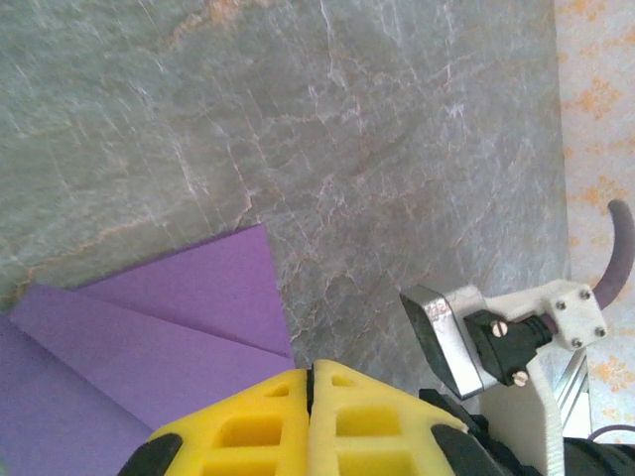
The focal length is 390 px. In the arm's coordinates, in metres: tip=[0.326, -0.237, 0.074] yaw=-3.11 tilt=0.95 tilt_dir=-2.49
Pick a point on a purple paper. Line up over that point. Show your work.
Purple paper: at (162, 369)
Spot straight below the gripper: (191, 347)
Offset right in the picture ≈ -0.010 m
Offset up in the picture ≈ -0.006 m
Picture right, in the arm's axes = (cos(yaw), sin(yaw)) = (cos(-3.11), sin(-3.11)) = (-1.000, -0.032)
Picture up, in the arm's axes = (-sin(yaw), cos(yaw)) = (0.032, -1.000)
Move = offset right × picture right + offset up × picture up = -0.010 × (-1.000, -0.032) + (-0.006) × (0.032, -1.000) = (0.010, 0.006) m
New position = tip + move = (0.326, -0.237) + (0.010, 0.006) = (0.336, -0.231) m
Distance to move = √(0.010² + 0.006²) = 0.012 m
Lined up to begin with (within 0.02 m)? 0.012 < 0.02, so yes
